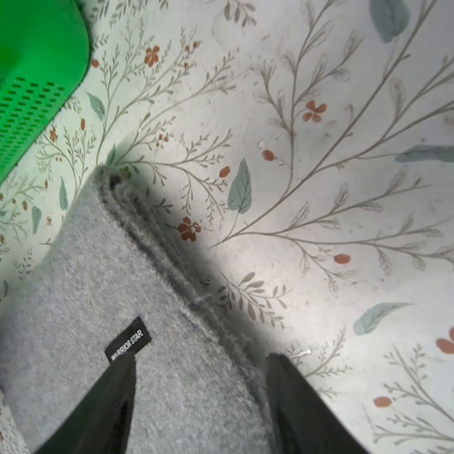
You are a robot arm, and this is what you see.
Up or down from the gripper's aim in the wrist cam: how far to the bright green basket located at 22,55?
[A] 0.11 m up
[B] 0.11 m down
A
What's the depth of the cloth located at 112,273 in this frame?
[A] 0.18 m
[B] 0.08 m
A
Test item: indicate whether the bright green basket is located left or right of the gripper.
[A] right
[B] left
B
